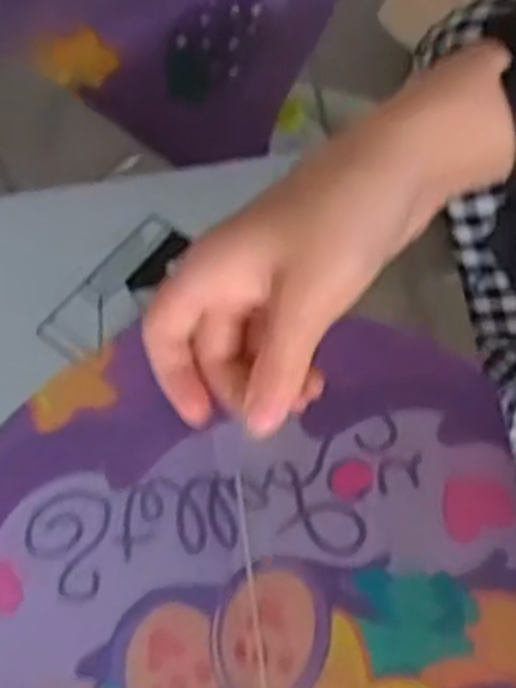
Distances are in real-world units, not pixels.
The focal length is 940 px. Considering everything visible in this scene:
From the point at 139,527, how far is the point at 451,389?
163 mm

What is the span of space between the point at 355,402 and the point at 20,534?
17.1 cm

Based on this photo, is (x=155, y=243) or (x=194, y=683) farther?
(x=155, y=243)

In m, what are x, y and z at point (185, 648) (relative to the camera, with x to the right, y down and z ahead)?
(-0.031, 0.132, 0.402)

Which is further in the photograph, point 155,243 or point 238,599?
point 155,243

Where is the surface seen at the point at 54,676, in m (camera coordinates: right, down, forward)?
(-0.087, 0.144, 0.407)

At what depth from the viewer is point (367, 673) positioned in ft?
1.26

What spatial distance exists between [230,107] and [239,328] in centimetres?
39.3

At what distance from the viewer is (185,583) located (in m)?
0.42

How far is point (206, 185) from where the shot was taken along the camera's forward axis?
537 millimetres

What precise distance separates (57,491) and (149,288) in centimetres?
12.0

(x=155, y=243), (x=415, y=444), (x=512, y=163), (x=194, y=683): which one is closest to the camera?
(x=512, y=163)

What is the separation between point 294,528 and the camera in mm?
427

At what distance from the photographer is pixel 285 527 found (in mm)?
428

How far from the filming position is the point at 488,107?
32.9cm

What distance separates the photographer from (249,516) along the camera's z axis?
1.419 ft

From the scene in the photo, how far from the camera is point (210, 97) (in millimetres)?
729

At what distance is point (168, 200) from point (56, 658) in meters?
0.25

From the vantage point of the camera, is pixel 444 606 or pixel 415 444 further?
pixel 415 444

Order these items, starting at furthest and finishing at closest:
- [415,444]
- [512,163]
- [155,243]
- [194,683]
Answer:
[155,243] > [415,444] > [194,683] > [512,163]

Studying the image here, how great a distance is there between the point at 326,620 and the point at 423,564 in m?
0.05

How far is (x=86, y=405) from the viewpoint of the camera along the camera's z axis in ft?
1.56

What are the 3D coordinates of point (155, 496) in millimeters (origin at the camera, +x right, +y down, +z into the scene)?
(-47, 72, 442)
